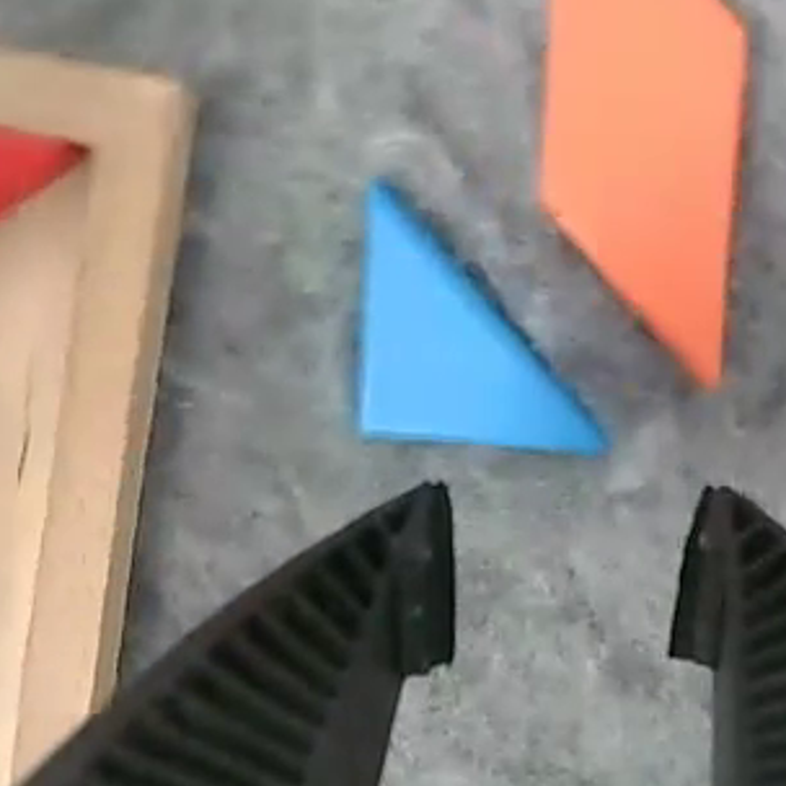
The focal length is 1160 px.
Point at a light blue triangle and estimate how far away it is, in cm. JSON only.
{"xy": [446, 355], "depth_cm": 15.5}
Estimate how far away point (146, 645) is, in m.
0.167
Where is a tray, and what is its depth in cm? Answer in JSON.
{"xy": [115, 342], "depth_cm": 15.3}
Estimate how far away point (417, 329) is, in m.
0.154
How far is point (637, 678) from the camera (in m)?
0.168
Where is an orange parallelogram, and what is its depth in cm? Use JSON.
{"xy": [645, 109], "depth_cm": 15.2}
